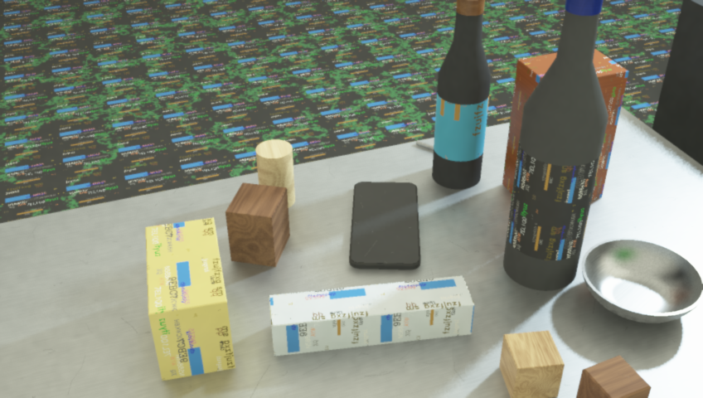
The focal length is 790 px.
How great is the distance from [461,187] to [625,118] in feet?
0.986

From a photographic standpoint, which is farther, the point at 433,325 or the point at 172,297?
the point at 433,325

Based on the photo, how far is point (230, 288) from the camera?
80.8cm

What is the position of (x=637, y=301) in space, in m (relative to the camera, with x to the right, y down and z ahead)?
(0.284, 0.102, 0.781)

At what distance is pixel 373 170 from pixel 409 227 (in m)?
0.136

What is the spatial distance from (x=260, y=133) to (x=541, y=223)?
173.5 cm

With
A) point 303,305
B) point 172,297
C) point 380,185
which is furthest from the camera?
point 380,185

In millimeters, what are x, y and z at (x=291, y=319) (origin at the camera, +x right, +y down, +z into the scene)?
(-54, 109, 713)

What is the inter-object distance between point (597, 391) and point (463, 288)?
0.154 meters

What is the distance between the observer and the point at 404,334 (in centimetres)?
73.7

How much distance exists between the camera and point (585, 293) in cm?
79.7

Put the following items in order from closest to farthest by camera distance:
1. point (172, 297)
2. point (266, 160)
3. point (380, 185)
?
point (172, 297) < point (266, 160) < point (380, 185)

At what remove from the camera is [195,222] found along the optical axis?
0.763 meters

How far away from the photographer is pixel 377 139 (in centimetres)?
238.0

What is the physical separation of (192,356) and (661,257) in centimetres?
47.9

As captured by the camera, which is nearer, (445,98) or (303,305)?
(303,305)

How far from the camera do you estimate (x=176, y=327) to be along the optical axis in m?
0.673

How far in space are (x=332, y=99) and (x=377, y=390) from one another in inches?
77.47

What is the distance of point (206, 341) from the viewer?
69.0 cm

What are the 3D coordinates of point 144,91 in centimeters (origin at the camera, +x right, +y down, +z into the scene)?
(-69.6, -36.1, 265.0)

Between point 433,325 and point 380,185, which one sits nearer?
point 433,325

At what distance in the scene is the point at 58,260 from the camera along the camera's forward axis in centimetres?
84.6

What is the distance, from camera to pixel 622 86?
84.9cm
